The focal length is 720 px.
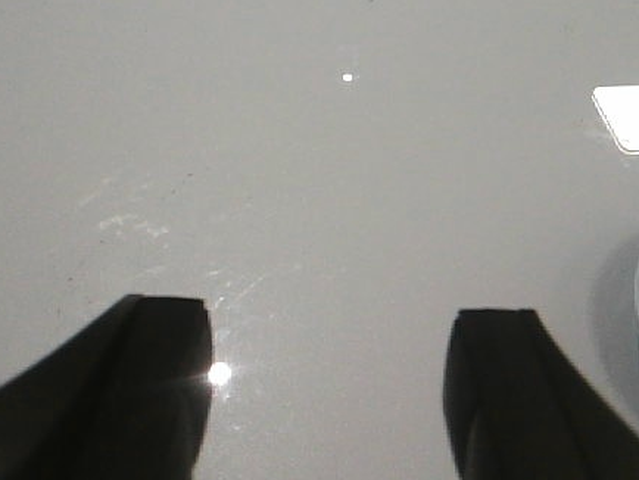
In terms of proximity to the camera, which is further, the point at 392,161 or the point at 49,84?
the point at 49,84

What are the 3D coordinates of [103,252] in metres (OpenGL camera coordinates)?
(-0.123, -0.007, -0.417)

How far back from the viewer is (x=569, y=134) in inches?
19.39

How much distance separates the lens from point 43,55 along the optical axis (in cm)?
54.8

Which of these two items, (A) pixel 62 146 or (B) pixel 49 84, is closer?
(A) pixel 62 146

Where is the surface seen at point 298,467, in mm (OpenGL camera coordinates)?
(-9, -102, -336)

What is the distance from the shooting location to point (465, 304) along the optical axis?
396 millimetres

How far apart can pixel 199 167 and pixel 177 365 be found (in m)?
0.376

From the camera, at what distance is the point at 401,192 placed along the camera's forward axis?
0.453 m

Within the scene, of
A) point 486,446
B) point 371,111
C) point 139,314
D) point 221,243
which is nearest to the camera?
point 486,446

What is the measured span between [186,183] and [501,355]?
0.375m

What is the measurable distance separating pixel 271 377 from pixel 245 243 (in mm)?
90

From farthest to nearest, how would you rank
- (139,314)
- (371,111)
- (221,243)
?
(371,111) → (221,243) → (139,314)

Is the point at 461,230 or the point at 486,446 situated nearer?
the point at 486,446

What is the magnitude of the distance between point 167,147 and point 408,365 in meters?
0.220

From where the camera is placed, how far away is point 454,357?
10.8 centimetres

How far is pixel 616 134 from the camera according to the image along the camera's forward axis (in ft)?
1.618

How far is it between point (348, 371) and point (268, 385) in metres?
0.040

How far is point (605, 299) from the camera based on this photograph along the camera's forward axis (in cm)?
40.0

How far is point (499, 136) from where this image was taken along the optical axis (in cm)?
49.1

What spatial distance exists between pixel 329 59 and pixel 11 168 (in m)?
0.239

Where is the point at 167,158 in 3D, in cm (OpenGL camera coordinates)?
(-9.9, 5.3, -47.1)

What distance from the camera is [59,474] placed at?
81 millimetres
